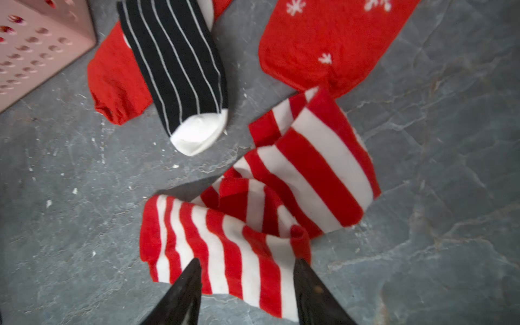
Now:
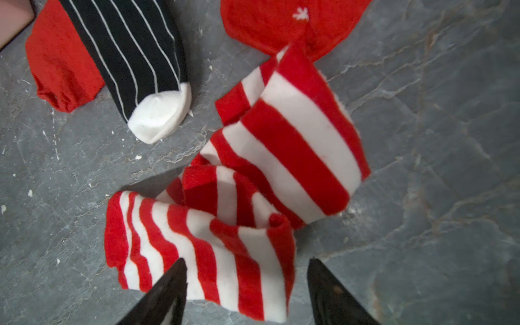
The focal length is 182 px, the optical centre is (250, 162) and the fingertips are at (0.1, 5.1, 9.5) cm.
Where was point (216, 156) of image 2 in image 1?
[249, 170]
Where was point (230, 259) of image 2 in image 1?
[255, 260]
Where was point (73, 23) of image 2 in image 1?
[133, 54]
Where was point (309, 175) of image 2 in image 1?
[330, 192]
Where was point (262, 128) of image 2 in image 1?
[292, 152]
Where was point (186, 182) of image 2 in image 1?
[222, 191]
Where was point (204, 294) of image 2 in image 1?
[228, 289]
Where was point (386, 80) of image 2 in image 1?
[396, 115]
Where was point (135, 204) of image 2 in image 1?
[173, 206]
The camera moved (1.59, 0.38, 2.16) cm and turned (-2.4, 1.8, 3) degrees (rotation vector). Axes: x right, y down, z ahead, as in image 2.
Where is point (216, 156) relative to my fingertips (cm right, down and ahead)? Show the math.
In image 1: (249, 170)
Lens distortion: small
Corrected for the turn = (249, 170) rotated by (2.4, -1.8, -3) degrees = (244, 163)
Parallax in x = 244 - 216 = 28 px
Pixels from centre = 244 - 250 = -6 px
Depth = (focal length × move right - pixels from centre × move ahead) / parallax = (182 × 1.59 - (-6) × 2.16) / 28 = (289.38 - (-12.96)) / 28 = 302.34 / 28 = 10.8 cm
Right of the camera = (x - centre x) × depth / focal length = (216 - 250) × 10.8 / 182 = -2.0 cm
Down from the camera = (y - centre y) × depth / focal length = (156 - 162) × 10.8 / 182 = -0.4 cm
From the fingertips = (right, down, depth) - fingertips = (-2.0, -0.4, 10.8) - (0.1, 5.1, 9.5) = (-2.1, -5.5, 1.3) cm
Would closing now pinch that exact spot? no
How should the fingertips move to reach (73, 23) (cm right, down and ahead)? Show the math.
In image 1: (133, 54)
Lens distortion: small
Corrected for the turn = (133, 54) rotated by (2.4, -1.8, -3) degrees = (116, 48)
Parallax in x = 116 - 73 = 43 px
Pixels from centre = 116 - 250 = -134 px
Depth = (focal length × move right - pixels from centre × move ahead) / parallax = (182 × 1.59 - (-134) × 2.16) / 43 = (289.38 - (-289.44)) / 43 = 578.82 / 43 = 13.5 cm
Right of the camera ≈ -13.1 cm
Down from the camera ≈ -9.7 cm
From the fingertips = (right, down, depth) - fingertips = (-13.1, -9.7, 13.5) - (0.1, 5.1, 9.5) = (-13.2, -14.8, 4.0) cm
Would closing now pinch that exact spot? no
